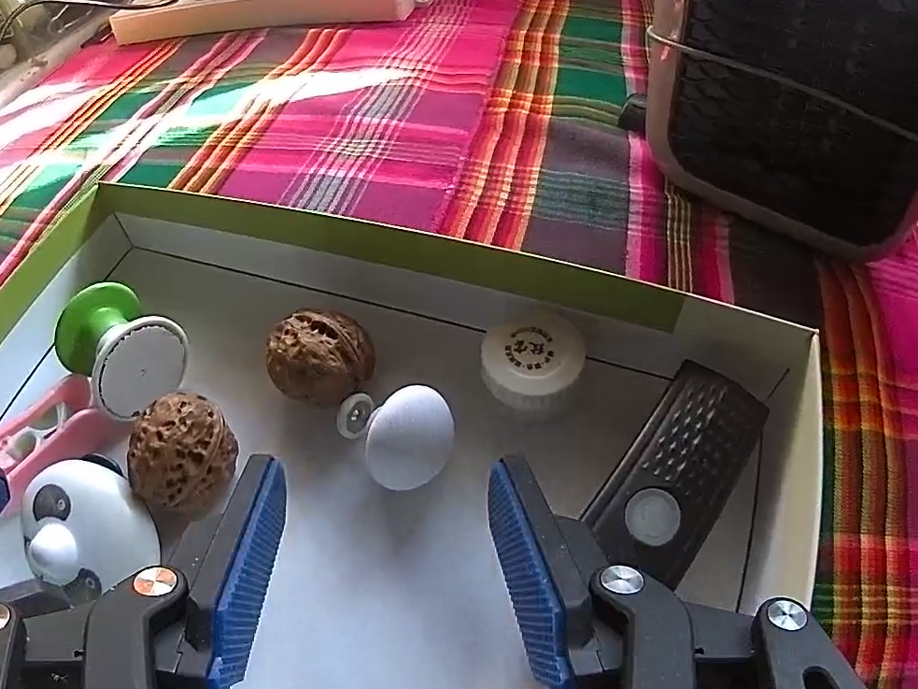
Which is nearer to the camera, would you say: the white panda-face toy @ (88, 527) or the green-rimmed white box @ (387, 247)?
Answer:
white panda-face toy
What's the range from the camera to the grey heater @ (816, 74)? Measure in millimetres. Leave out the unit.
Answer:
125
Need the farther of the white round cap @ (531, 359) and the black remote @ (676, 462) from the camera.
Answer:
white round cap
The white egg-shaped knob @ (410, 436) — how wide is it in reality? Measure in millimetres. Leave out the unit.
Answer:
22
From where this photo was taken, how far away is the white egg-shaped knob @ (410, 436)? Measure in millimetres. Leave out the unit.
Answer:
130
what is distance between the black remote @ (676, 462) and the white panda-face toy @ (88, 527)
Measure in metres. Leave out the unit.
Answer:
0.140
